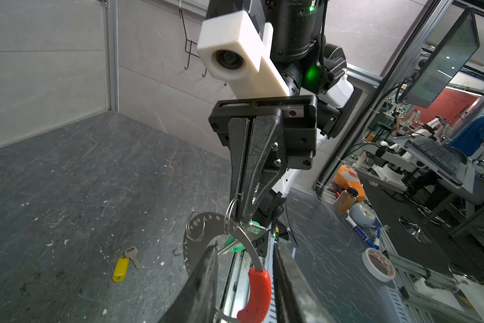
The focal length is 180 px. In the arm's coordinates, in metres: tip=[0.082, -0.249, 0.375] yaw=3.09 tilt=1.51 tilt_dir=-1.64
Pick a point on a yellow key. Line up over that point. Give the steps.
Yellow key: at (121, 267)
Where the gripper would land: below the picture
Error right in the picture: about -0.161 m
Error up in the picture: about 0.164 m
Picture right, in the arm's axes = (cos(yaw), sin(yaw)) = (cos(3.09), sin(3.09)) = (-0.999, 0.052)
Picture up, in the arm's axes = (-sin(yaw), cos(yaw)) = (-0.052, -0.999)
Move = error right * picture right + error up * picture up = -0.161 * (-0.999, 0.052) + 0.164 * (-0.052, -0.999) = (0.152, -0.172) m
Target = tip + move = (0.082, -0.249) + (0.152, -0.172) = (0.234, -0.421) m
Distance to move = sqrt(0.152^2 + (-0.172)^2) = 0.230 m
Lined up before moving (within 0.02 m)? 0.230 >= 0.02, so no
